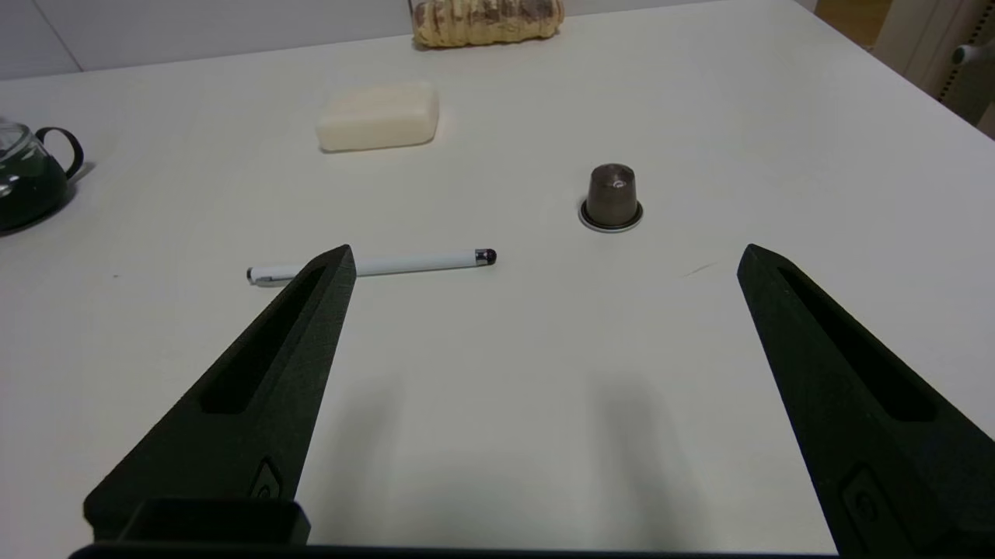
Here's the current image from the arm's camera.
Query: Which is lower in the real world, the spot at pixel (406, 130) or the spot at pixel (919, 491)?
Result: the spot at pixel (406, 130)
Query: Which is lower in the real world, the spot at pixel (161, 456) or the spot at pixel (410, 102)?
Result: the spot at pixel (410, 102)
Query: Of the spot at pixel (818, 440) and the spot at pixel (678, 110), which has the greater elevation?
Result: the spot at pixel (818, 440)
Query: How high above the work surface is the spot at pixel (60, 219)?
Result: ~0 millimetres
